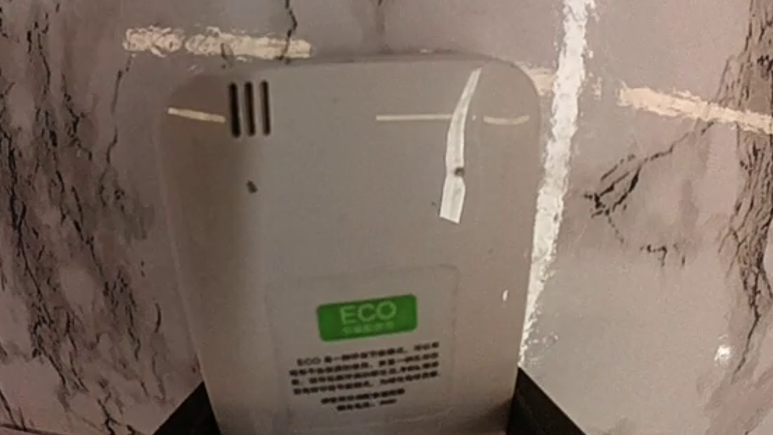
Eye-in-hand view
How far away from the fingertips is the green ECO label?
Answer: 4.0 cm.
